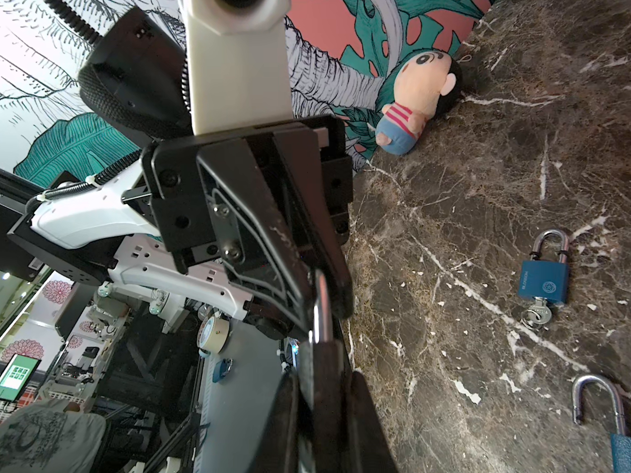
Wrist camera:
the blue padlock at 543,282 measured length: 72 millimeters
the blue padlock at 543,282 z distance from camera: 287 millimeters
